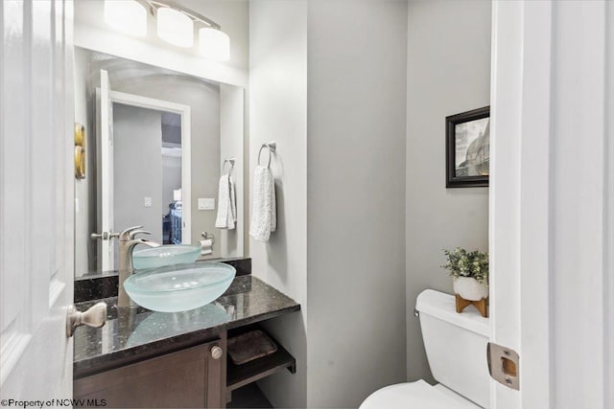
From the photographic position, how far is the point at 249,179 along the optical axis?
5.58ft

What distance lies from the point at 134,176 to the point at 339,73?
1.15 meters

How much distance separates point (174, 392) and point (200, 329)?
9.2 inches

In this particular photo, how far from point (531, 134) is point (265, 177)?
1144 mm

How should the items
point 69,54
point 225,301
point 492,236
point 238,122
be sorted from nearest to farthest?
point 492,236 < point 69,54 < point 225,301 < point 238,122

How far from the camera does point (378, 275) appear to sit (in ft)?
4.80

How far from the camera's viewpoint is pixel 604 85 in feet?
1.05

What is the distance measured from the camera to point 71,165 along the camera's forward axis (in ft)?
1.96

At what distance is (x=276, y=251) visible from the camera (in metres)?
1.44

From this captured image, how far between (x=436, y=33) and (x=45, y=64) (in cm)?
166

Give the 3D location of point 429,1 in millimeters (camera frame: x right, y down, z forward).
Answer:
(667, -1109, 1458)

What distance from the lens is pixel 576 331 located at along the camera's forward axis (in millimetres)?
335

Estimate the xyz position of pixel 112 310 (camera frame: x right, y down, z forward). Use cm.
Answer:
(-86, 47, 118)

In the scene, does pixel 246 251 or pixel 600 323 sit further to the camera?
pixel 246 251

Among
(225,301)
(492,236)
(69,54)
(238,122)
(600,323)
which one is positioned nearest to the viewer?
(600,323)

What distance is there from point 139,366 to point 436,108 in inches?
69.0

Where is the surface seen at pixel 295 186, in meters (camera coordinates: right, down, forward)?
(-0.06, -0.09, 1.30)

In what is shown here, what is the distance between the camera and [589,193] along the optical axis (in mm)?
327

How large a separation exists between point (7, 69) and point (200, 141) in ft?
4.36

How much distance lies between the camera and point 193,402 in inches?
40.4

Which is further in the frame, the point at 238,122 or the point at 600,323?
the point at 238,122

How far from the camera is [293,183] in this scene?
1.31m
